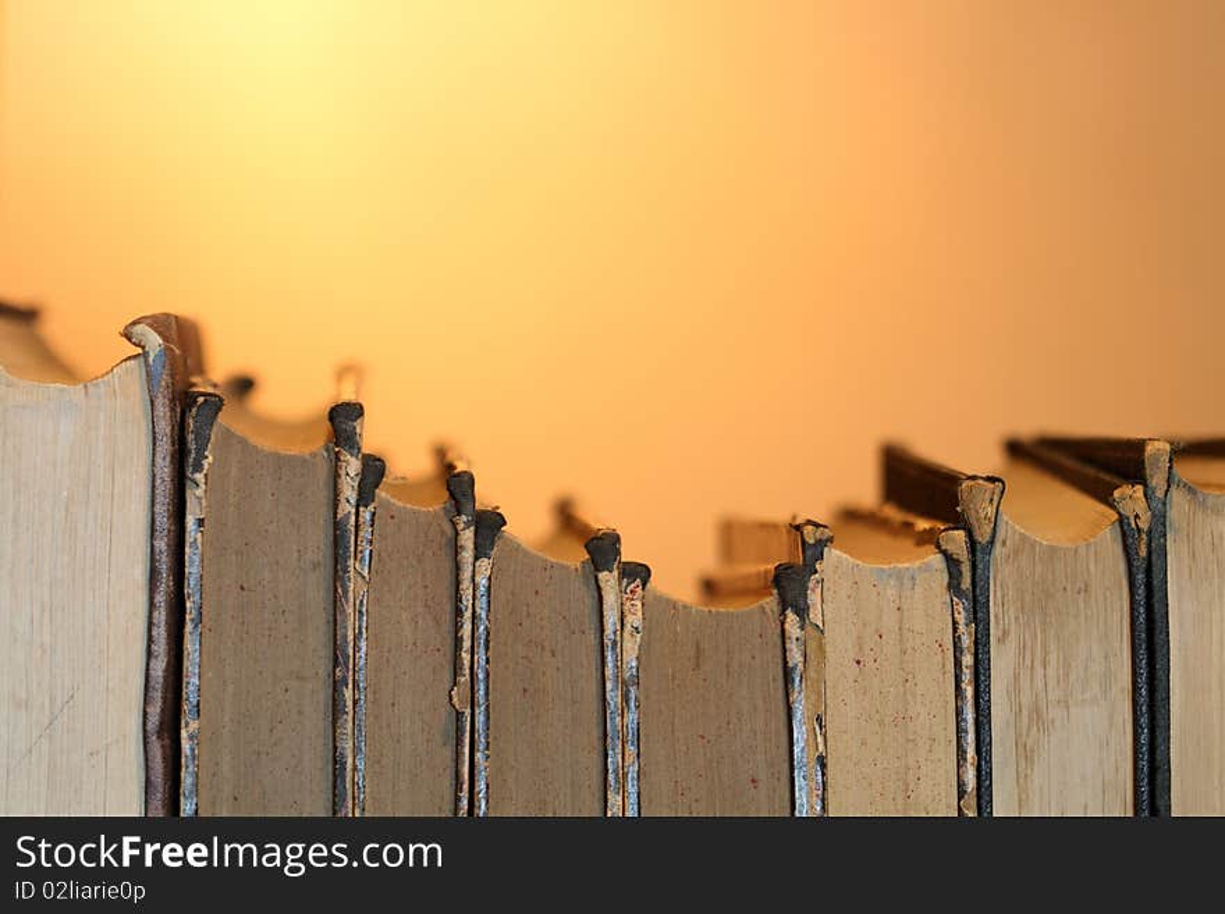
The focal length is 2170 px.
Input: Please estimate how far point (419,593) lies from the old book located at (269,616). Measure in m. Leave out the unit.
Output: 0.035
Input: What's the depth to the old book located at (269,616)? Measure in m. Leave out the unit.
Output: 0.504
Input: Report the depth value at point (216,636). Measure in m. Leave out the unit.
Output: 0.501
Input: Less than 0.21 m between the lens and point (419,593)?
Output: no
Input: Please tell me the depth of point (428,692) as seen from the camera. Measure in m. Leave out the unit.
Output: 0.508
Input: Find the depth of point (990,600). Measure in m. Leave out the unit.
Output: 0.513
Input: Measure how far point (216,636) and point (990,600) are from each other. Measure in m. Leave out the unit.
Output: 0.181
